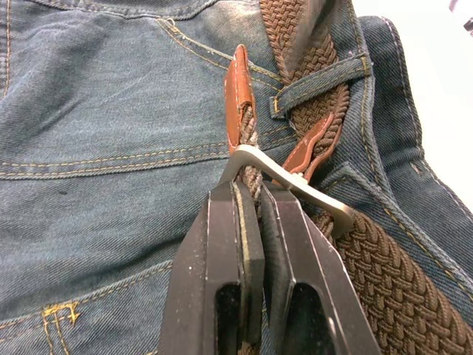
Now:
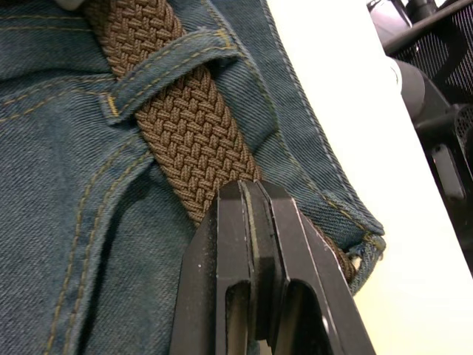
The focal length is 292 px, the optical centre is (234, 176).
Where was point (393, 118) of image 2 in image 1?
out of view
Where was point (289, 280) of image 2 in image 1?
on the gripper
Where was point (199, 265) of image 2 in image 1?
on the gripper
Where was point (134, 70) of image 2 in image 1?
moved
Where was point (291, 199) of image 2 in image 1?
on the gripper
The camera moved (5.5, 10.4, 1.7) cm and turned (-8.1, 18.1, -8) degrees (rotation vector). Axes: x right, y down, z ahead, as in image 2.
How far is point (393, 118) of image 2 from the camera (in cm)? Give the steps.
Same point in image 1: out of view, so can't triangulate
Depth ≈ 13.8 cm
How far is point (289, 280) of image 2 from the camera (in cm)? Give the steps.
Same point in image 1: it moves with the camera, so can't triangulate
Depth ≈ 5.6 cm
